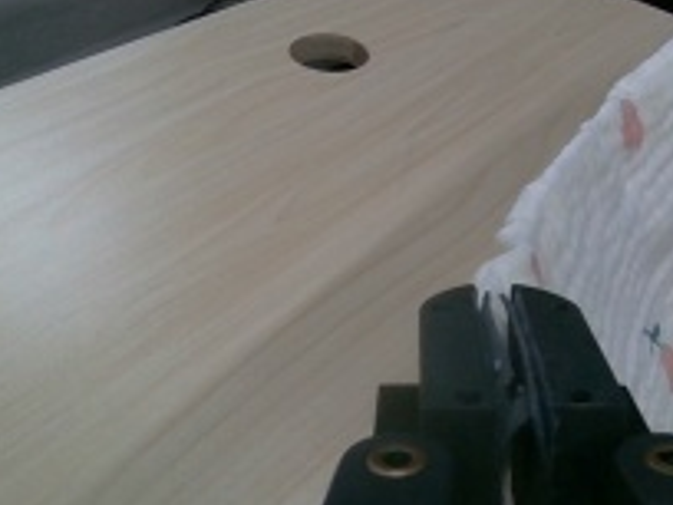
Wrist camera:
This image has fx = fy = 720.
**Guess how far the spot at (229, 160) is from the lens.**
The camera is 36.6 centimetres from the spot at (229, 160).

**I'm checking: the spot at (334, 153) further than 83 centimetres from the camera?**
no

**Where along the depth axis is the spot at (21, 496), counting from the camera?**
I'd estimate 23.0 centimetres.

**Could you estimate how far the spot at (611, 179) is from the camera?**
Close to 18.8 centimetres.

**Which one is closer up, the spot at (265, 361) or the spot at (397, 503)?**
The spot at (397, 503), it seems.

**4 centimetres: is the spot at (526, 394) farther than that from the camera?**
yes

